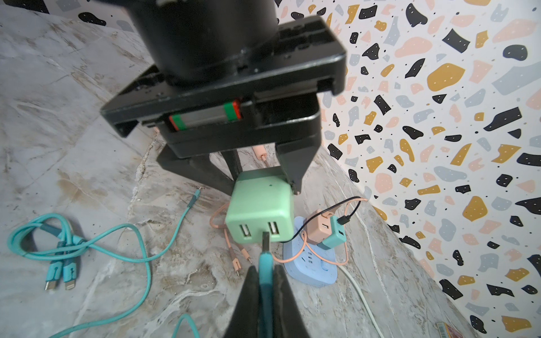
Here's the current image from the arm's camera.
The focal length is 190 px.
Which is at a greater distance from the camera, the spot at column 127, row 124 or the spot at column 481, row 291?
the spot at column 481, row 291
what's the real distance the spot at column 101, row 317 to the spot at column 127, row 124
approximately 8.0 inches
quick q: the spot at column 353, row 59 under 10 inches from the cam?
nope
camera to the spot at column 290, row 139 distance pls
approximately 3.2 inches
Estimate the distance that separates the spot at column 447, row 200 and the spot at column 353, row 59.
approximately 17.8 inches
